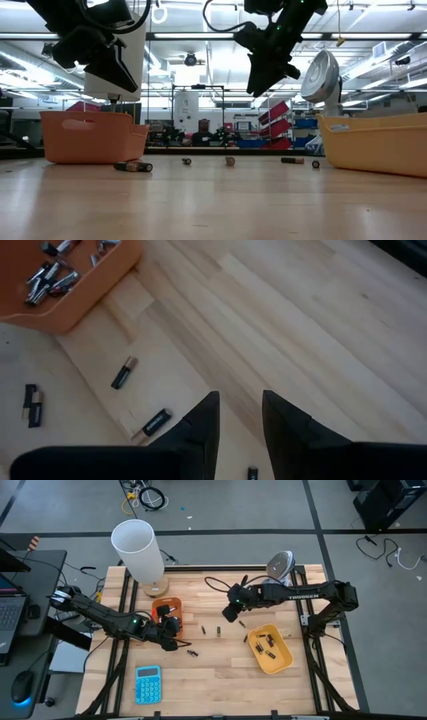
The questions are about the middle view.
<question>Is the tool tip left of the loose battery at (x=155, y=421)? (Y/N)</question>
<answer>N</answer>
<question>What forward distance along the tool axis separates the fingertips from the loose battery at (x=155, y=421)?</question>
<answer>approx. 4.1 inches</answer>
